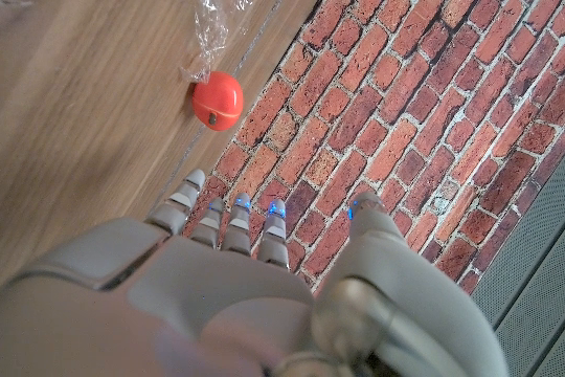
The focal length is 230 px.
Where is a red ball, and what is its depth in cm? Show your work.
Pixel: (217, 94)
Edges: (200, 119), (237, 81)
Apparent span = sqrt((237 - 200)**2 + (119 - 81)**2) = 53 px
Real span ~ 5.6 cm
Distance = focal length * real span / apparent span = 230 * 5.6 / 53 = 24.3 cm
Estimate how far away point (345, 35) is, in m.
0.618
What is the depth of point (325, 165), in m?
0.637
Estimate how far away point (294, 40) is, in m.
0.609
